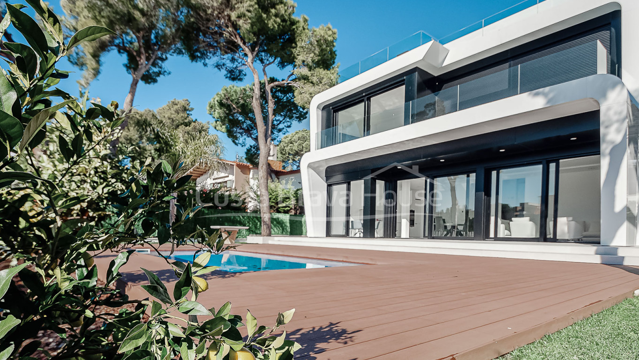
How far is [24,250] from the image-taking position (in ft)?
3.21

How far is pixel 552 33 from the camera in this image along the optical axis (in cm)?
942

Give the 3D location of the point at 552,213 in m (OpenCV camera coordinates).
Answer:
(6.10, 0.90, 9.10)

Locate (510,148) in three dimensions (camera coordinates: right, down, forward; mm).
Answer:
(5169, -848, 9506)

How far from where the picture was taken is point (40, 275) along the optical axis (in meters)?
0.83

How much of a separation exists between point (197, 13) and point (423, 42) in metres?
9.71

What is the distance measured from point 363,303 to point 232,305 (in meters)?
1.09

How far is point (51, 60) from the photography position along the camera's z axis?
2.28ft

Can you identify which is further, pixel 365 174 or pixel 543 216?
pixel 365 174

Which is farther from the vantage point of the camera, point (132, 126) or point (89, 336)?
point (132, 126)

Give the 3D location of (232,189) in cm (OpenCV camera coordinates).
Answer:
(-476, 52, 1906)

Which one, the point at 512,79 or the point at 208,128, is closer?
the point at 512,79

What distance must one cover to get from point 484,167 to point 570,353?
9.21m

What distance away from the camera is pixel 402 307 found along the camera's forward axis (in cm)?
279

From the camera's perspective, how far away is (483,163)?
10.6 meters

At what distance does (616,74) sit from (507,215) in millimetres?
4227

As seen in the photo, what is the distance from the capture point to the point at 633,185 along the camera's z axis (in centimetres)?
706

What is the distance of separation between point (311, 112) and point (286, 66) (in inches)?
123

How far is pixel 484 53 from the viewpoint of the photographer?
35.1 ft

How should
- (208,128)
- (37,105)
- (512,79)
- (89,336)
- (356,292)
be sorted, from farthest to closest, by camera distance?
(208,128)
(512,79)
(356,292)
(89,336)
(37,105)

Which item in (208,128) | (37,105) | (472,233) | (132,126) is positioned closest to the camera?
(37,105)

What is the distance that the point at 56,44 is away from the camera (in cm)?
77

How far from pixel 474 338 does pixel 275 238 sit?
1290 centimetres
